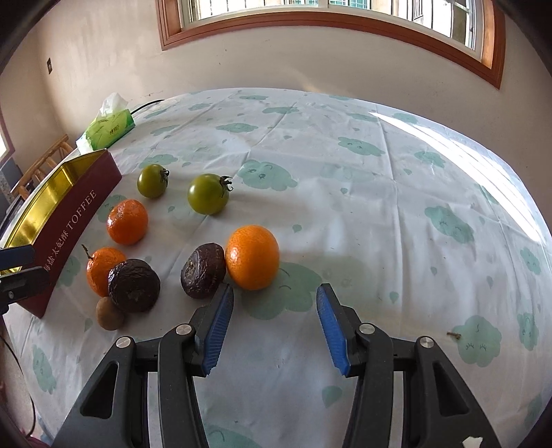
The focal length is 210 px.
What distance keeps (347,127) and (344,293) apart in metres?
0.272

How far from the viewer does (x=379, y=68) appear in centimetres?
53.3

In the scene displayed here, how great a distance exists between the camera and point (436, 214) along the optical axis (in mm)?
174

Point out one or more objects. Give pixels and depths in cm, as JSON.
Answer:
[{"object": "passion fruit", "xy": [204, 270], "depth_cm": 12.0}]

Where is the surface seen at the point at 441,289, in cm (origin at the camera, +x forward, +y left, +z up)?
(12.5, -13.2, -4.4)

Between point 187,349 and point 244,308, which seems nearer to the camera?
point 187,349

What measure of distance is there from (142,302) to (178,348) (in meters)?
0.077

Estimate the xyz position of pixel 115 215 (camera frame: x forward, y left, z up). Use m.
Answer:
(0.146, 0.138, 0.016)

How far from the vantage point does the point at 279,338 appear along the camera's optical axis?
11.8 centimetres

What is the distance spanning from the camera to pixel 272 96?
1.331 feet

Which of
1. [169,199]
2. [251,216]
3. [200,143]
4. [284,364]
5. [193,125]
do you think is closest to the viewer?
[284,364]

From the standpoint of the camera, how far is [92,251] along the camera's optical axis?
16.3 centimetres

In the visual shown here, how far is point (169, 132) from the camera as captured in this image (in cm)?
31.6

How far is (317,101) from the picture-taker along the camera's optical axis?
1.240ft

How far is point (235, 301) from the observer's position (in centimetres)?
13.4

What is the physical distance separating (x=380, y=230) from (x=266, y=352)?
131mm

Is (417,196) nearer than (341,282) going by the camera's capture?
No

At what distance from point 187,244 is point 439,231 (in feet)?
0.759
